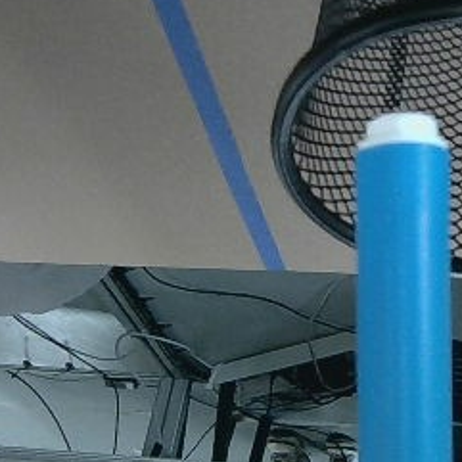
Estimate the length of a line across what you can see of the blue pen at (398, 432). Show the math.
True size ≈ 1.3 cm
Opposite edges: (359, 432), (451, 432)
Size in pixels = 451 - 359 = 92 px
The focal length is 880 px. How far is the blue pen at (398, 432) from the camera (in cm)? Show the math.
Depth = focal length * true size / size in pixels = 880 * 1.3 / 92 = 12.4 cm
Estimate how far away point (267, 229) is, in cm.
41.3
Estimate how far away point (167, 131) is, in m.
0.359
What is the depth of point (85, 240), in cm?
44.6
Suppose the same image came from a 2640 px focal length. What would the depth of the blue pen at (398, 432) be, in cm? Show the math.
Depth = focal length * true size / size in pixels = 2640 * 1.3 / 92 = 37.3 cm
